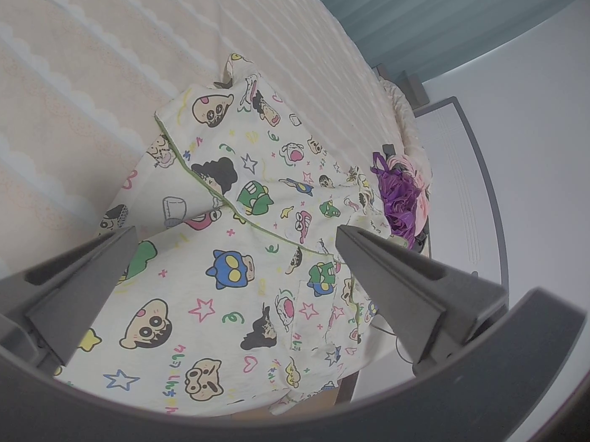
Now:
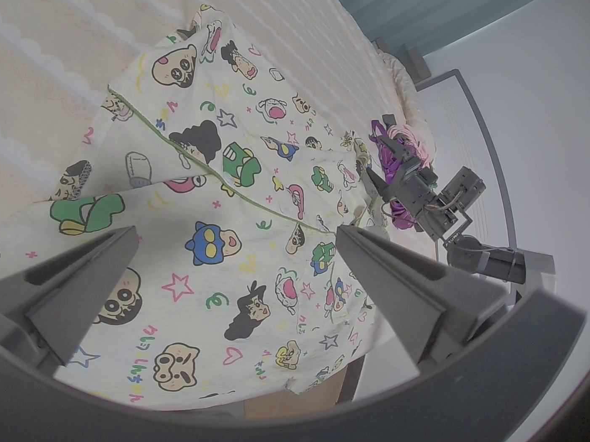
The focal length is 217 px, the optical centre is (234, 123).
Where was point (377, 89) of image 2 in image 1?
[378, 119]
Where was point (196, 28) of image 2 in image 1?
[232, 81]
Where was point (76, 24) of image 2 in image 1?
[124, 76]
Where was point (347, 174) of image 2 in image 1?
[351, 206]
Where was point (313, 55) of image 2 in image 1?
[323, 94]
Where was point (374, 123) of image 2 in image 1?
[375, 154]
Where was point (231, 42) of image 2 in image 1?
[258, 91]
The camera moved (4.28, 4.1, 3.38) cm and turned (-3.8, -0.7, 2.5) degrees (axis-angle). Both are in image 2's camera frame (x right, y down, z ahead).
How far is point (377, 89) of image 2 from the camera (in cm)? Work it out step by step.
Match in image 1: (378, 119)
Lens distortion: too large to triangulate
Depth by eye ≈ 80.6 cm
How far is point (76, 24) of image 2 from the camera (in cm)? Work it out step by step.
Match in image 1: (124, 76)
Lens distortion: too large to triangulate
Depth by eye ≈ 17.6 cm
